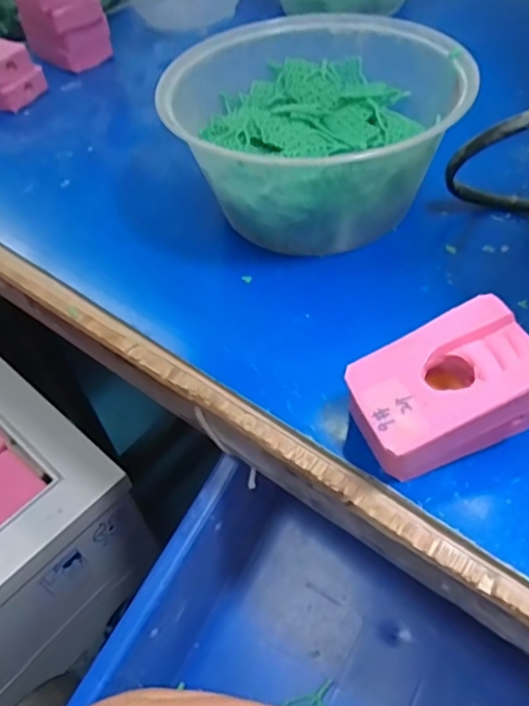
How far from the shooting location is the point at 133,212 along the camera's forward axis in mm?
388

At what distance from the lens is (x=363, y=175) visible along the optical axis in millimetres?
286

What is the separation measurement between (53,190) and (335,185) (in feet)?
0.705

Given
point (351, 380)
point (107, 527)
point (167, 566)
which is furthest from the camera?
point (107, 527)

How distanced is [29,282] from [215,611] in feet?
0.740

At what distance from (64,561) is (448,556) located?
1.010 feet

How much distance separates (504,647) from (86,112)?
472mm

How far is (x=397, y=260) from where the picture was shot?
13.11 inches

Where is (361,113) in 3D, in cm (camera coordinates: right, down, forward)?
(5.8, -14.3, 35.3)

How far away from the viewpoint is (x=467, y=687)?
314 mm

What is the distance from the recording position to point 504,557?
0.719 feet

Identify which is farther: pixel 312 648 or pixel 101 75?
pixel 101 75

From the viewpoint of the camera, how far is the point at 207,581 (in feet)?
1.138

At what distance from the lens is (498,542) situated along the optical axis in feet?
0.730

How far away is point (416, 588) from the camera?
34.1 centimetres

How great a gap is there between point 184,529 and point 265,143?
0.217m

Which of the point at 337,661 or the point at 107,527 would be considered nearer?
the point at 337,661

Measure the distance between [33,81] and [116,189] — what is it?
168 mm

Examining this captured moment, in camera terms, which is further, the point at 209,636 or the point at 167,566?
the point at 209,636

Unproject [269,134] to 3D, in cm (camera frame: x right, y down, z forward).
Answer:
(0.3, -12.3, 33.3)

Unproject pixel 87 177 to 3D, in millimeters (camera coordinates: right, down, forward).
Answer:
(-123, -122, 413)

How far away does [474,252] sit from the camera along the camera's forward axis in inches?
12.98

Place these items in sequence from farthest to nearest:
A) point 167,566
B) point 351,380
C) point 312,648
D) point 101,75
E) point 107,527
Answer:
1. point 101,75
2. point 107,527
3. point 312,648
4. point 167,566
5. point 351,380
